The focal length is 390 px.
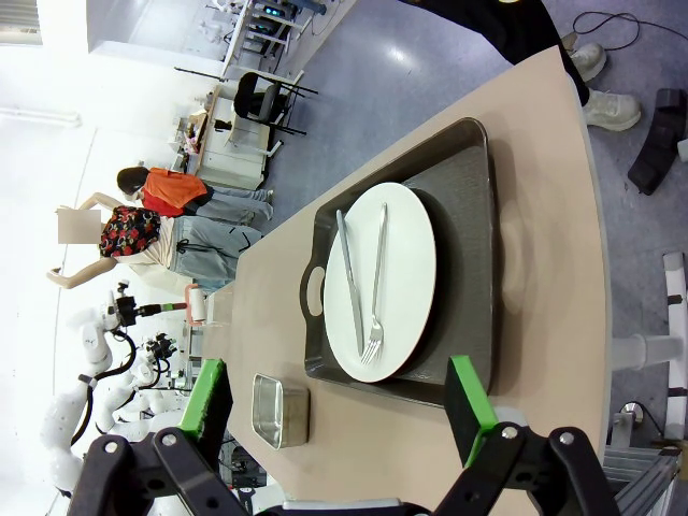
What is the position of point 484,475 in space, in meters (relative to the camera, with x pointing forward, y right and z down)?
(0.082, 0.034, 0.052)

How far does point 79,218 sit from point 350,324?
185.1 cm

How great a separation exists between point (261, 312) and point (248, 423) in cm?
30.5

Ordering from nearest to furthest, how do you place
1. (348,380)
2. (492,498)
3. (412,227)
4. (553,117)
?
(492,498) → (553,117) → (412,227) → (348,380)

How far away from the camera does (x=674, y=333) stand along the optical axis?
2.458 feet

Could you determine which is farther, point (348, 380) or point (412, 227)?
point (348, 380)

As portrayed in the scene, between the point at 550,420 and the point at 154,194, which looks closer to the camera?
the point at 550,420

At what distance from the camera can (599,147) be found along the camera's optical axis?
1028 millimetres

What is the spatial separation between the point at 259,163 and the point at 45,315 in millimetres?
2971

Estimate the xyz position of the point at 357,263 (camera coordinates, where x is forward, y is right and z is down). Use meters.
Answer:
(0.554, 0.017, -0.001)

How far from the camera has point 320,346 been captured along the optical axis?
636 millimetres

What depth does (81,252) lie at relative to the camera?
365.1 centimetres

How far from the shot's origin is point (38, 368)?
3053 millimetres

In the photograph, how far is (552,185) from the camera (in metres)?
0.310

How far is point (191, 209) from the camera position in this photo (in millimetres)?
4057

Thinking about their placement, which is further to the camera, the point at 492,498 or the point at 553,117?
the point at 553,117

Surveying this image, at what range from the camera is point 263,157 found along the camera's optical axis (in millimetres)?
4338

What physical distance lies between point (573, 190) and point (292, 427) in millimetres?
558

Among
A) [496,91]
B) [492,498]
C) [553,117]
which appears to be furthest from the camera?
[496,91]

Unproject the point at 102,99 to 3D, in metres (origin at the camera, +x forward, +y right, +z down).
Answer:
(3.796, -2.948, -2.004)

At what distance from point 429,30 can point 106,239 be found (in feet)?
6.918

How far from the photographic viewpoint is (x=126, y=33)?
370.9 centimetres

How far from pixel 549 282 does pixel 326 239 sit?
0.410 meters
